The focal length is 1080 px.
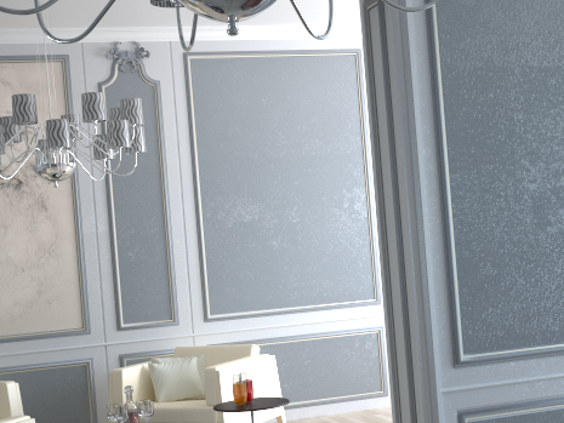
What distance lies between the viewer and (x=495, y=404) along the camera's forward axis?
392 cm

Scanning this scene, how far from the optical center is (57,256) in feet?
23.2

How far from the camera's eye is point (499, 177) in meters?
3.97

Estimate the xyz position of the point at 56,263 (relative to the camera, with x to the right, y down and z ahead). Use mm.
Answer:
(-1469, 342, 7079)

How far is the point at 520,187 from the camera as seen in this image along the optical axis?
13.1ft

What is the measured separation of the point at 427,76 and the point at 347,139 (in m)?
3.78

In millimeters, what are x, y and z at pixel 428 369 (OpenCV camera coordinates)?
(532, 571, 3865)

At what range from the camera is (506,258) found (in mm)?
3960

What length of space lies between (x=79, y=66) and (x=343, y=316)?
2501 millimetres

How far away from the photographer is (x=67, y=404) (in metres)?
7.05

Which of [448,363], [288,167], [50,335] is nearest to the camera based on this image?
[448,363]

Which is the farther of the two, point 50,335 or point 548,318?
point 50,335

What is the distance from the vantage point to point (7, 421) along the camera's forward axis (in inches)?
188

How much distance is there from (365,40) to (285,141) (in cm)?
346

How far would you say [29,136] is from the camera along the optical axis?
7070mm

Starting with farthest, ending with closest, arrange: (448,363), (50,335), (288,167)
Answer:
(288,167) → (50,335) → (448,363)

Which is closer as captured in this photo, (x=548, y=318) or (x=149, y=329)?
(x=548, y=318)

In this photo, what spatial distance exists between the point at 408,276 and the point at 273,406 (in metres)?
1.98

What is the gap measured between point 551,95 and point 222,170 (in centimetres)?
367

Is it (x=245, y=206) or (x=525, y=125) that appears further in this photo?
(x=245, y=206)

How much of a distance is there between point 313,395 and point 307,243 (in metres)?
1.07

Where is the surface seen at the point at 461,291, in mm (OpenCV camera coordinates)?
(657, 293, 3901)

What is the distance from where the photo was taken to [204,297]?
289 inches
